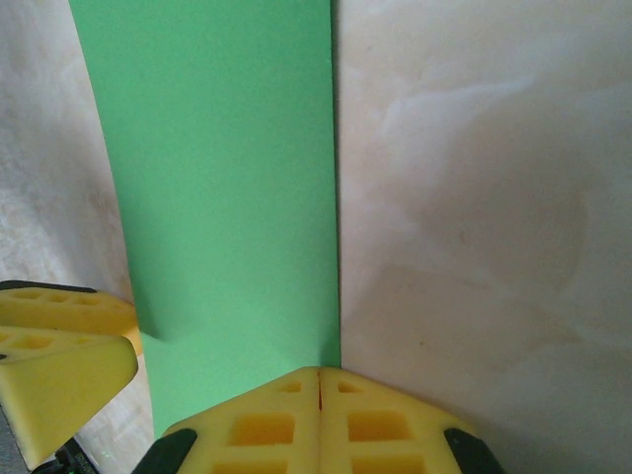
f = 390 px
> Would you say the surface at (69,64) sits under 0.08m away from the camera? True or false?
False
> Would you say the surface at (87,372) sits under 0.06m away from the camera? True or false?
False
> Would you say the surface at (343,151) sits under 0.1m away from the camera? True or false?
True
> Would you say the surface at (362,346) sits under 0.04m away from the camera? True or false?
False
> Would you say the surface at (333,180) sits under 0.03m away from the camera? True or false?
False
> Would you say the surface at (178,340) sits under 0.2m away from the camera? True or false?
True
